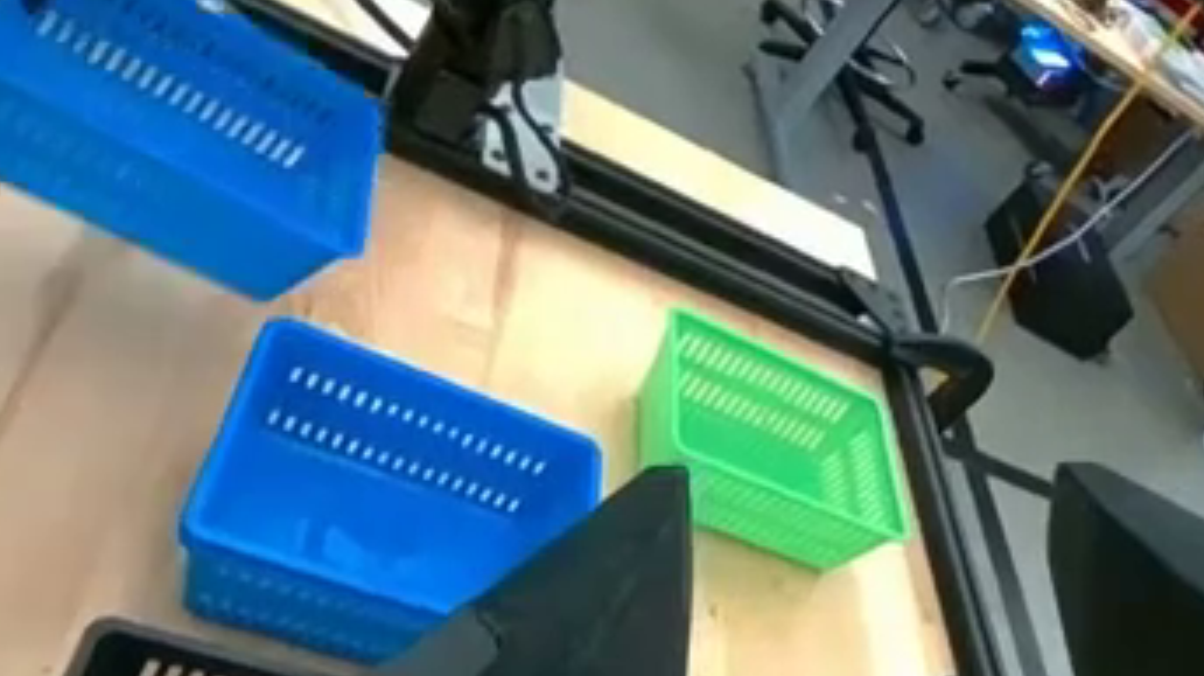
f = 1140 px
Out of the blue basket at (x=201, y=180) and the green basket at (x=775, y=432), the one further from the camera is the green basket.
